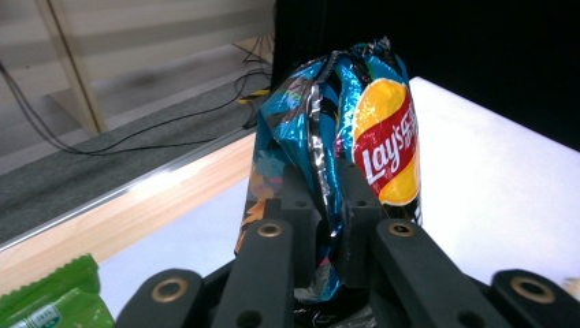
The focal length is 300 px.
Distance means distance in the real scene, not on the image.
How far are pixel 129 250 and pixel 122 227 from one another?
0.04 m

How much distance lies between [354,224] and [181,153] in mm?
1322

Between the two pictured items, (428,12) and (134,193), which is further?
(428,12)

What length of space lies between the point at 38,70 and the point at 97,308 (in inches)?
48.77

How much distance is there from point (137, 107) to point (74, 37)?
1.502 ft

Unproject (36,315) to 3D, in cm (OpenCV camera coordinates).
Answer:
(-11.2, 6.6, 13.0)

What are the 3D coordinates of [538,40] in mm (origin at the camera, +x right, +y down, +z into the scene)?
(782, -391, 930)

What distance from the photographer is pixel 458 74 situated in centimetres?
114.2

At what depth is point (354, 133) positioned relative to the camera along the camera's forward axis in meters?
0.11

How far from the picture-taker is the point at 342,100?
0.374 ft

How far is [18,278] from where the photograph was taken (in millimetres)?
237

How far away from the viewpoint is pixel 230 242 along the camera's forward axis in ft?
0.87

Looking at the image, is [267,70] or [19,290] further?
[267,70]

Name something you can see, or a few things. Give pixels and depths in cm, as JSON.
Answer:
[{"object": "red-and-yellow badge", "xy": [386, 145], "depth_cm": 12.2}]

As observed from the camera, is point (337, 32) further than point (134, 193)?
Yes

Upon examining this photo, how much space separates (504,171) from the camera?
0.40 metres

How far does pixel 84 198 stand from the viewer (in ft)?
3.49

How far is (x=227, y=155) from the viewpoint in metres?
0.38
